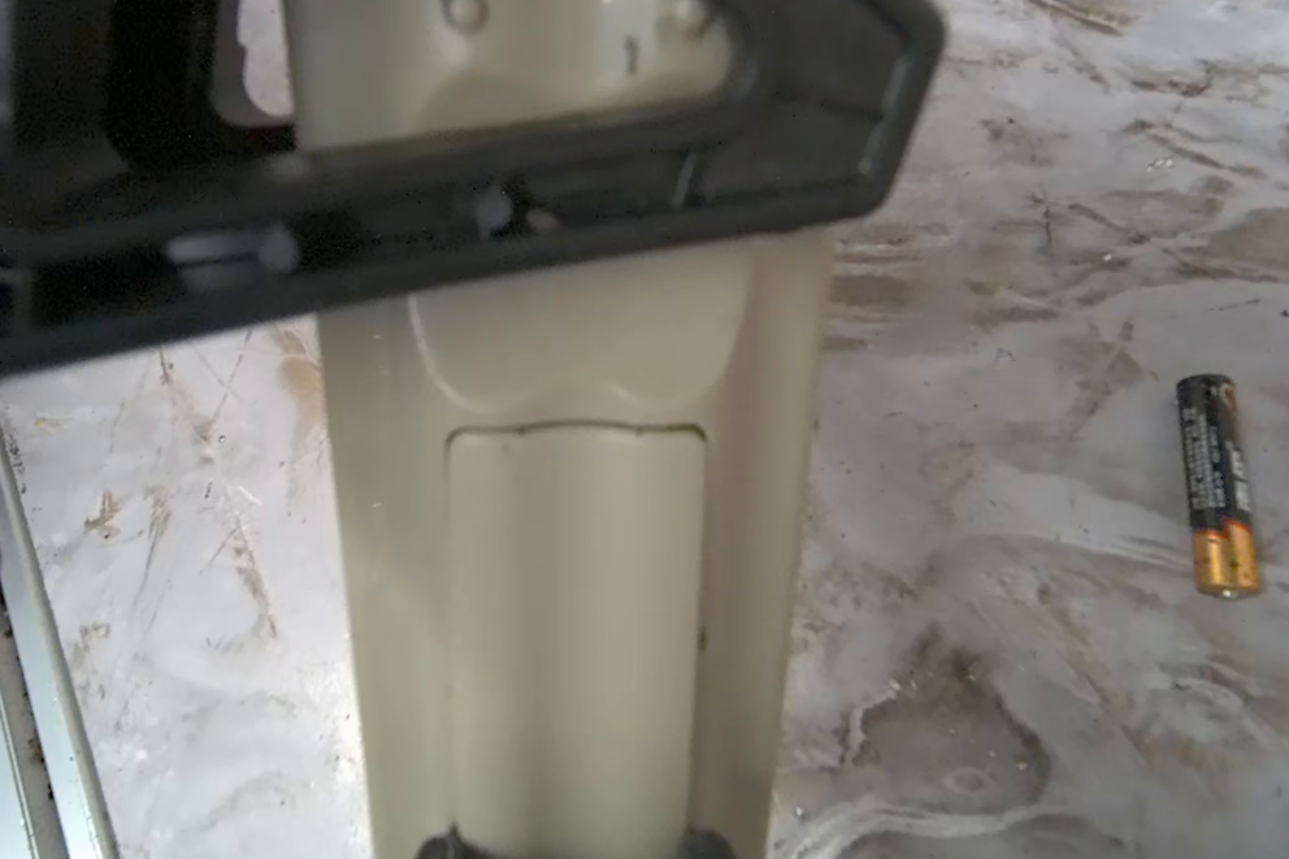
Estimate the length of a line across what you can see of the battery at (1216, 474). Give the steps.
Actual size ≈ 4.3 cm
Edge pixels: (1206, 374), (1229, 597)
Size in pixels = sqrt((1229 - 1206)^2 + (597 - 374)^2) = 224 px
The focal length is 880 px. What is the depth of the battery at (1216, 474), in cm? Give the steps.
Depth = focal length * actual size / size in pixels = 880 * 4.3 / 224 = 16.9 cm
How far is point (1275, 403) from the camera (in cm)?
18.9
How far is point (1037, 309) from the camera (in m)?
0.211
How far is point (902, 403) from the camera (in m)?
0.212
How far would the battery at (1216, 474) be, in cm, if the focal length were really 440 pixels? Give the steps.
Depth = focal length * actual size / size in pixels = 440 * 4.3 / 224 = 8.4 cm
